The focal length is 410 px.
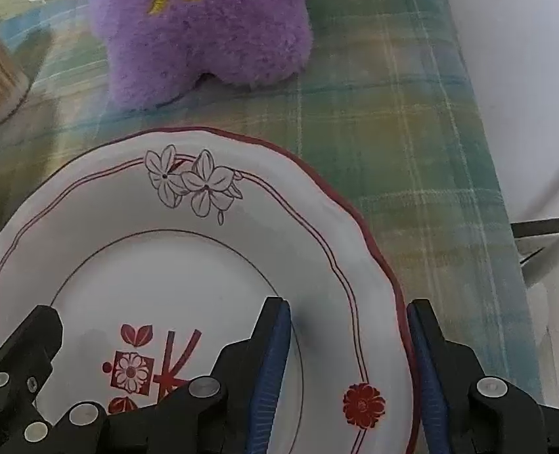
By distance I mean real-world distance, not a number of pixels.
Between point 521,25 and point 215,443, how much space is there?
425mm

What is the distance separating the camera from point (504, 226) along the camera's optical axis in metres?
0.155

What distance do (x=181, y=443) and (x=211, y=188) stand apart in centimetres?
9.3

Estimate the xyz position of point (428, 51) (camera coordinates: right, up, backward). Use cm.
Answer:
(8.1, 9.9, -20.1)

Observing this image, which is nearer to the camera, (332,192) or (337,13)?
(332,192)

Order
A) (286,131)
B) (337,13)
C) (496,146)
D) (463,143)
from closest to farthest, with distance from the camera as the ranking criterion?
(463,143)
(286,131)
(337,13)
(496,146)

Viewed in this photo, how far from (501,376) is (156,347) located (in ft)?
0.426

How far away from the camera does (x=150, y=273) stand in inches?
5.90

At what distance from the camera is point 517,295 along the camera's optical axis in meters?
0.142

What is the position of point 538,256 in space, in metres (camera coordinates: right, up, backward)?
(0.389, -0.050, -0.521)

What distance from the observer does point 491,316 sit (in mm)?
141

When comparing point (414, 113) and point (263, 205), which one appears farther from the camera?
point (414, 113)

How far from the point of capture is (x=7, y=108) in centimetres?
24.9

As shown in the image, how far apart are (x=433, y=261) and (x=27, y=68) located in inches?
13.22

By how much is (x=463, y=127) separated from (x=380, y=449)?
0.496 feet

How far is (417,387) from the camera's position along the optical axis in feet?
0.303

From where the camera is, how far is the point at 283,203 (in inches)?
5.02

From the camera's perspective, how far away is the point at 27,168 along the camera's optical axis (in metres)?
0.224

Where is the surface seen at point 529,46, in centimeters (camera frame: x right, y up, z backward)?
(25.9, 19.2, -33.8)

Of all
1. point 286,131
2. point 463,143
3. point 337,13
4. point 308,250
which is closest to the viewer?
point 308,250

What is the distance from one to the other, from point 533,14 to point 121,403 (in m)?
0.440

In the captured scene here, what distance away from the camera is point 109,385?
138 millimetres

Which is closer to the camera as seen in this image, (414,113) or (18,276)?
(18,276)
